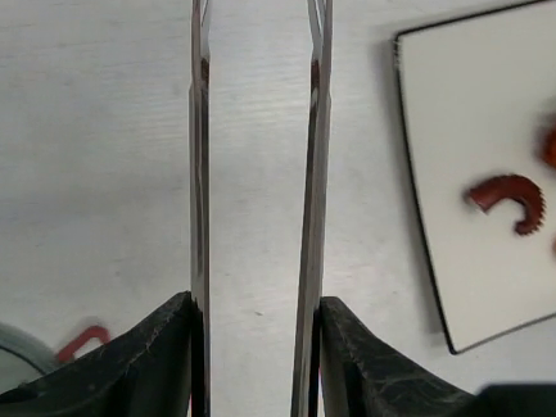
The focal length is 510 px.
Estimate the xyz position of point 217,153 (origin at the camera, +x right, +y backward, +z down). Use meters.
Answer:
(-0.038, -0.320, -0.034)

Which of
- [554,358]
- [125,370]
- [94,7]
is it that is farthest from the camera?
[554,358]

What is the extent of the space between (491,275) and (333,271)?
113 mm

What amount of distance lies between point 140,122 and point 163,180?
3.7 cm

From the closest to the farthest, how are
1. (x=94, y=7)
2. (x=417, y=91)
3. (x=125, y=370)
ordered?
(x=125, y=370)
(x=94, y=7)
(x=417, y=91)

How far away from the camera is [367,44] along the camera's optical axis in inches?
13.03

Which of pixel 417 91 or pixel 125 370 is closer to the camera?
pixel 125 370

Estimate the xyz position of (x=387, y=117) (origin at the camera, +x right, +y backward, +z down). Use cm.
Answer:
(7.2, -33.8, -5.9)

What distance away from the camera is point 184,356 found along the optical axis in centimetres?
13.6

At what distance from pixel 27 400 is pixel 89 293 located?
259 millimetres

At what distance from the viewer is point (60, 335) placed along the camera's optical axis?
12.33 inches

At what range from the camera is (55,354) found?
1.019 feet

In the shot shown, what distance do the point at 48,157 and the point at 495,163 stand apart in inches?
11.37

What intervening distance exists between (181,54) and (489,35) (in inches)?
7.92

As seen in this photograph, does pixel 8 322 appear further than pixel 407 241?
No

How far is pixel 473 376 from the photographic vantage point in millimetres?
370

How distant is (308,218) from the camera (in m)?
0.345

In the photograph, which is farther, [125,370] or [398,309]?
[398,309]

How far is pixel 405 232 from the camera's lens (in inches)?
13.71

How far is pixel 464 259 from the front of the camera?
1.139 feet

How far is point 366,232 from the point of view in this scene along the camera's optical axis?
1.126 ft

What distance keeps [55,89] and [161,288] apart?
0.443 feet

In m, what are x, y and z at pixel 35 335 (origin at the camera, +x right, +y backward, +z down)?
(-0.153, -0.311, 0.080)
